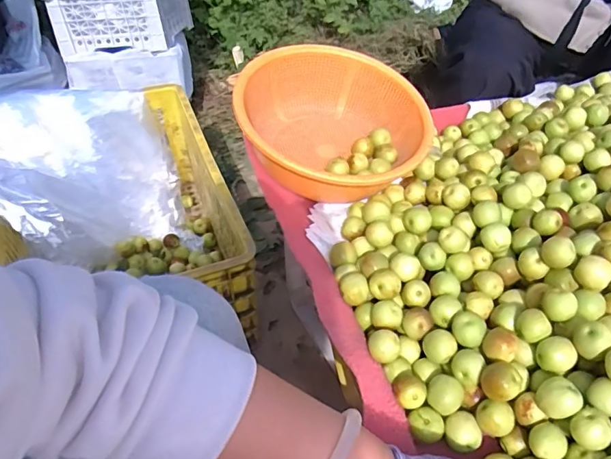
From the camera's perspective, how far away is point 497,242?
0.537 meters

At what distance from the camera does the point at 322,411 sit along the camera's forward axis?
1.120 feet

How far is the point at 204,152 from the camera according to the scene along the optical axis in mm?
908

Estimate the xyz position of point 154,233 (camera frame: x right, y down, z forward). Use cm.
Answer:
(-32.7, 0.8, 107.6)

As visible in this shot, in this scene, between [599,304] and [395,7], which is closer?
[599,304]

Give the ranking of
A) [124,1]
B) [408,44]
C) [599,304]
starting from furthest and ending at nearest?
[408,44]
[124,1]
[599,304]

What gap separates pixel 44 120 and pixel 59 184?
6.44 inches

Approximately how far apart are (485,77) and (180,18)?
1103 millimetres

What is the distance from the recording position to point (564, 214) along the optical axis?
55.5cm

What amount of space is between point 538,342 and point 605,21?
0.843 meters

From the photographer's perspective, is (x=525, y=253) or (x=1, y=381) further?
(x=525, y=253)

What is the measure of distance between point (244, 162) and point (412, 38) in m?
0.712

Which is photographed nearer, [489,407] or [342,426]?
[342,426]

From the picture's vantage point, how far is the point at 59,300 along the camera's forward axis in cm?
26.9

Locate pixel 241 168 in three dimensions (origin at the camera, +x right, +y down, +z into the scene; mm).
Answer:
(-172, -164, 1322)

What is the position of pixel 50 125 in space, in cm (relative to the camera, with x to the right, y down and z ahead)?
(-48.1, -19.8, 95.0)

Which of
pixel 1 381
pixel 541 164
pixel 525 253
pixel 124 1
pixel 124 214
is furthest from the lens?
pixel 124 1

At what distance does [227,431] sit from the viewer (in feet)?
0.990

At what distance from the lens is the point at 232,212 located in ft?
2.632

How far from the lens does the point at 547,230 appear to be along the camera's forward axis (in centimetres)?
52.6

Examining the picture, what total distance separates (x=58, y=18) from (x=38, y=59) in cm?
14.9

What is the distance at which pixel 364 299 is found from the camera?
1.697ft

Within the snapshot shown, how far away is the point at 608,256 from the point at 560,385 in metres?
0.153
